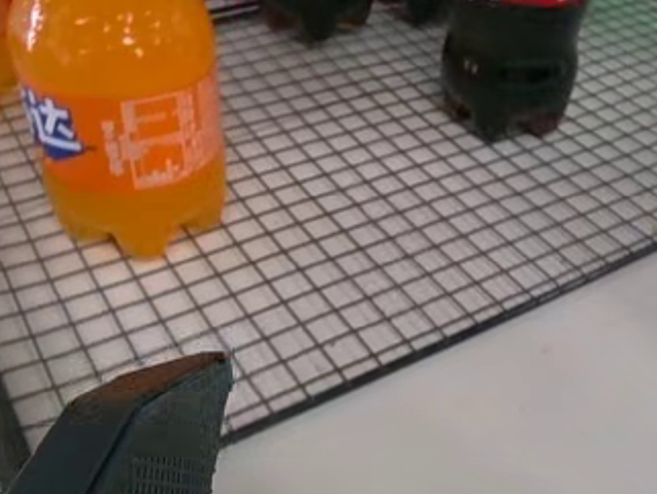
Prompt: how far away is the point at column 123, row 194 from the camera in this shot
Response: Approx. 27.1 cm

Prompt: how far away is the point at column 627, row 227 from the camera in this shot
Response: Approx. 30.3 cm

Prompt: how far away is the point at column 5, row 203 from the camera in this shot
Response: Approx. 32.0 cm

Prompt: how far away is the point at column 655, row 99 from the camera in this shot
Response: Approx. 38.0 cm

